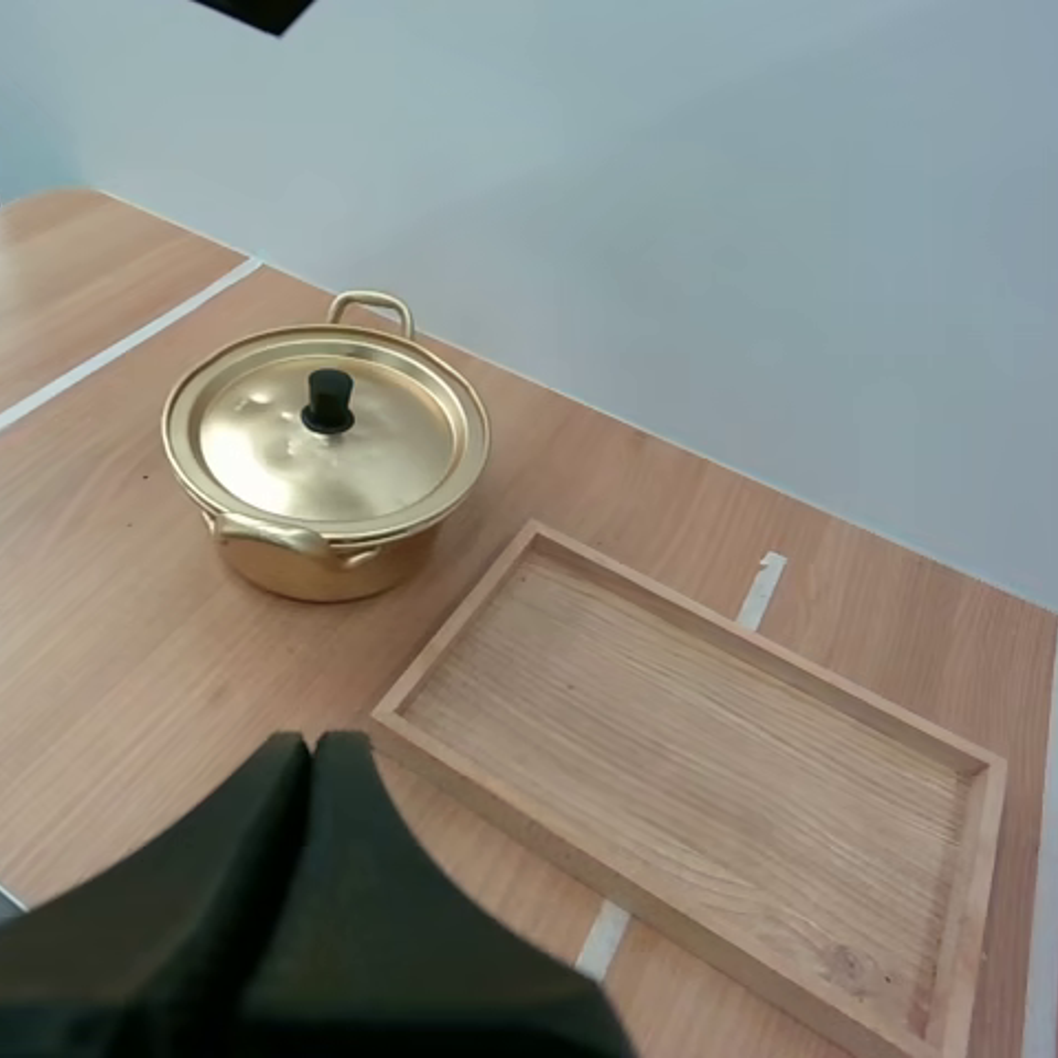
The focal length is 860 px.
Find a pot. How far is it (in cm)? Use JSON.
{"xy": [327, 452], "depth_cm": 42.7}
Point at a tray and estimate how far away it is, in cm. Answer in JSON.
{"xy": [940, 772], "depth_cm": 41.0}
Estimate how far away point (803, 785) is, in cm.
39.9
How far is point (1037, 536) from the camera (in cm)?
48.1
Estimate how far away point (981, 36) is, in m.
0.367
